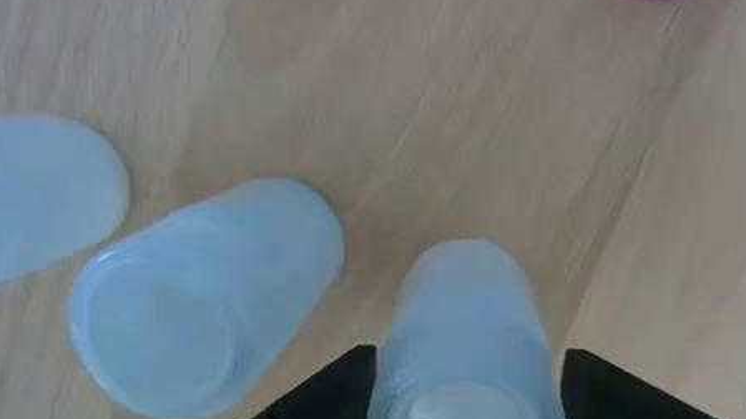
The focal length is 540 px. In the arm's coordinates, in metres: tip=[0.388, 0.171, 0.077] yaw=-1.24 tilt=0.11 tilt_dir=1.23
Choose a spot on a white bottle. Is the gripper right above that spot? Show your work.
White bottle: pixel (459, 376)
Going straight down, the gripper lands at: (473, 374)
Offset right in the picture ≈ -0.002 m
Offset up in the picture ≈ 0.013 m
Picture right, in the arm's axes = (cos(yaw), sin(yaw)) = (cos(-1.24), sin(-1.24)) = (0.325, -0.946)
Picture up, in the arm's axes = (-sin(yaw), cos(yaw)) = (0.946, 0.325)
Move = offset right × picture right + offset up × picture up = -0.002 × (0.325, -0.946) + 0.013 × (0.946, 0.325) = (0.012, 0.006) m
Goal = tip + move = (0.388, 0.171) + (0.012, 0.006) = (0.400, 0.177) m
Length of the move = √(0.012² + 0.006²) = 0.013 m
Lined up (within 0.02 m)? 0.013 < 0.02, so yes
